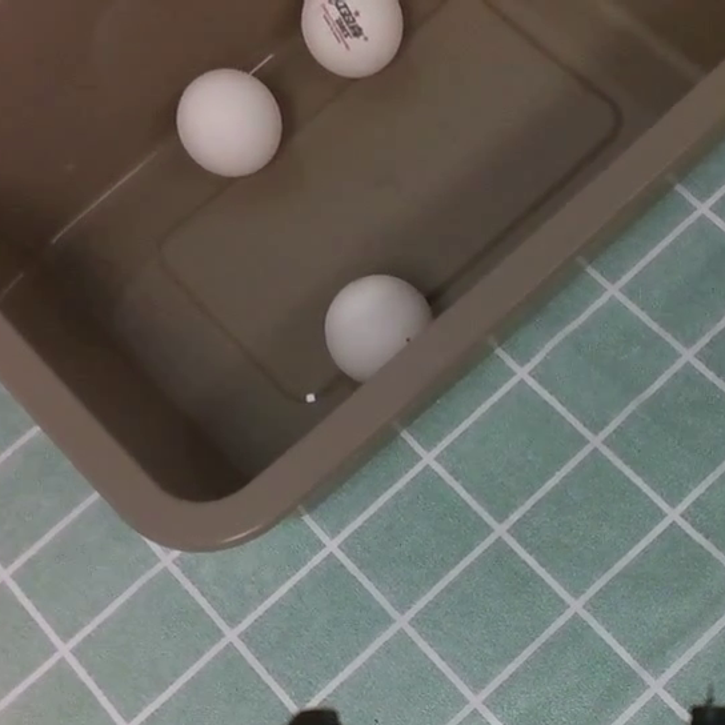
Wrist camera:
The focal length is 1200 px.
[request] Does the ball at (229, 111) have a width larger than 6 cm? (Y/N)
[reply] N.
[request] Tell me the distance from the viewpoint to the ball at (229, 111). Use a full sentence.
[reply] The ball at (229, 111) appears at a camera distance of 452 mm.
